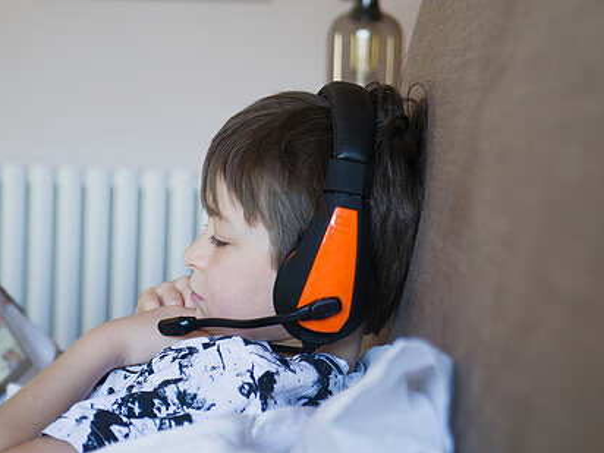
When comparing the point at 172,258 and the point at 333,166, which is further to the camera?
the point at 172,258

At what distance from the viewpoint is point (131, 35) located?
252 centimetres

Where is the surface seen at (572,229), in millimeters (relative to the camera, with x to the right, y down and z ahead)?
(126, 1, 470)

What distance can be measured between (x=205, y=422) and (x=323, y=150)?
1.14 ft

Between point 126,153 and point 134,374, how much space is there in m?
1.74

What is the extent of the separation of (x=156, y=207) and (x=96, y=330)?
4.96ft

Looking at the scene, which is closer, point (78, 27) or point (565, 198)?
point (565, 198)

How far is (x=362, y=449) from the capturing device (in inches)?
22.2

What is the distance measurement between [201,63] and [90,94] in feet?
0.98

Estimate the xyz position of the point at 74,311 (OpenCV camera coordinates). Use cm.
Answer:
(-57, 21, 248)

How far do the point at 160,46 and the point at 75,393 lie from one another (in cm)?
174

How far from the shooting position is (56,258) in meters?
2.47

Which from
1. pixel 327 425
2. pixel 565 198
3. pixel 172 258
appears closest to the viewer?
pixel 565 198

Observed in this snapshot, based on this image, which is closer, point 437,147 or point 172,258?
point 437,147

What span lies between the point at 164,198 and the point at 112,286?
10.3 inches

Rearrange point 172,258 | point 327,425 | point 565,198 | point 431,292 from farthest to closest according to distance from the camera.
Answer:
1. point 172,258
2. point 431,292
3. point 327,425
4. point 565,198

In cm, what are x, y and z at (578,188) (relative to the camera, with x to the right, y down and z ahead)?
(13, -2, 47)

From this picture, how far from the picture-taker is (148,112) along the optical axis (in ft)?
8.32

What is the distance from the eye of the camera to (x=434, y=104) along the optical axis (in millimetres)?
831

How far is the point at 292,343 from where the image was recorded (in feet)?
3.09

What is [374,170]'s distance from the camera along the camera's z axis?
0.84 m

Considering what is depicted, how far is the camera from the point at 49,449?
83 cm

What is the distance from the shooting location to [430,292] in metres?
0.75
